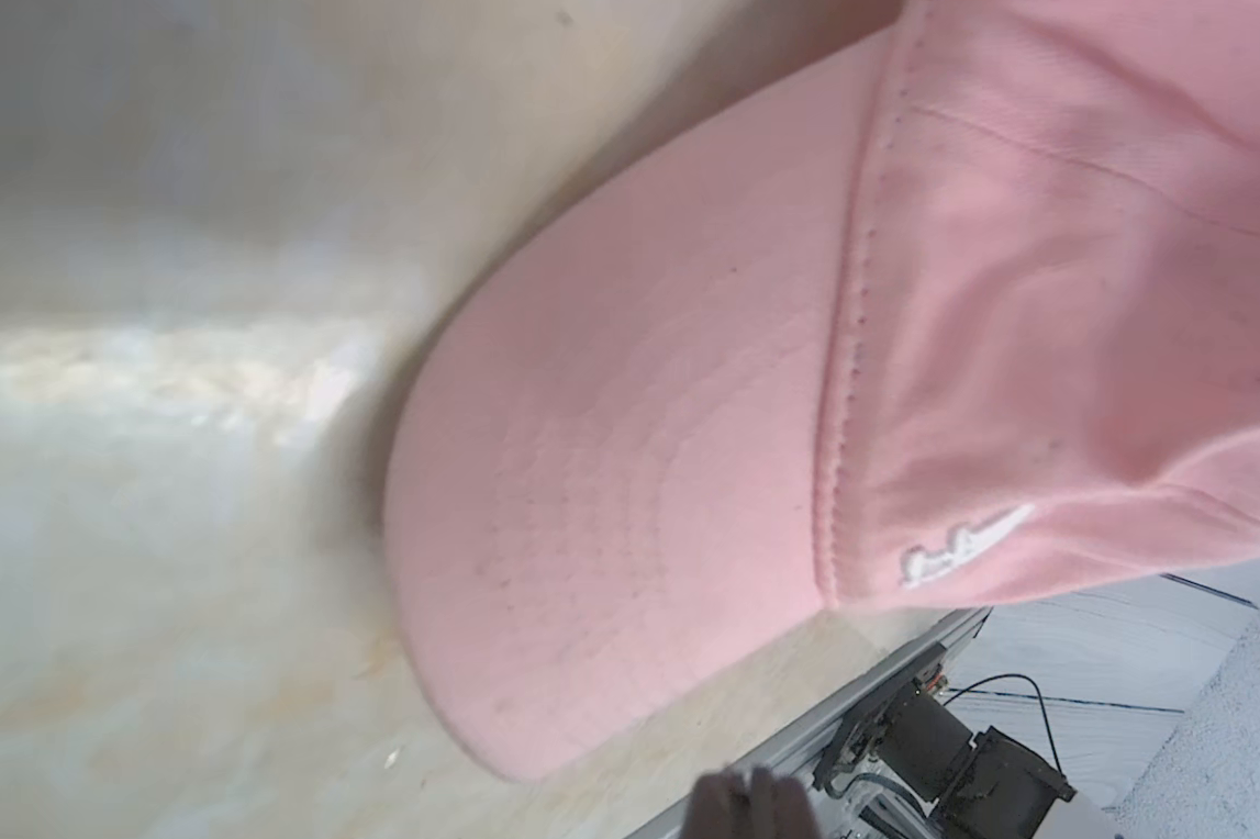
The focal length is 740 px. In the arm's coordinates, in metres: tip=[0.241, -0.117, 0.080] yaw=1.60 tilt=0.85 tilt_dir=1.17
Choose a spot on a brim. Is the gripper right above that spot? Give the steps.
Brim: pixel (602, 490)
Where the gripper would land: (513, 558)
Offset right in the picture ~ 0.016 m
Offset up in the picture ~ 0.006 m
Picture right, in the arm's axes = (cos(yaw), sin(yaw)) = (cos(1.60), sin(1.60)) = (-0.029, 1.000)
Picture up, in the arm's axes = (-sin(yaw), cos(yaw)) = (-1.000, -0.029)
Move = offset right * picture right + offset up * picture up = 0.016 * (-0.029, 1.000) + 0.006 * (-1.000, -0.029) = (-0.006, 0.016) m
Target = tip + move = (0.241, -0.117) + (-0.006, 0.016) = (0.235, -0.101) m
Distance to move = sqrt((-0.006)**2 + 0.016**2) = 0.017 m
Lined up (within 0.02 m)? 0.017 < 0.02, so yes
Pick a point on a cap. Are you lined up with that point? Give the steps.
Cap: pixel (1070, 293)
Where the gripper would land: (513, 558)
Offset right in the picture ~ 0.086 m
Offset up in the picture ~ 0.025 m
Picture right, in the arm's axes = (cos(yaw), sin(yaw)) = (cos(1.60), sin(1.60)) = (-0.029, 1.000)
Picture up, in the arm's axes = (-sin(yaw), cos(yaw)) = (-1.000, -0.029)
Move = offset right * picture right + offset up * picture up = 0.086 * (-0.029, 1.000) + 0.025 * (-1.000, -0.029) = (-0.027, 0.085) m
Target = tip + move = (0.241, -0.117) + (-0.027, 0.085) = (0.214, -0.032) m
Distance to move = sqrt((-0.027)**2 + 0.085**2) = 0.089 m
Lined up (within 0.02 m)? 0.089 >= 0.02, so no
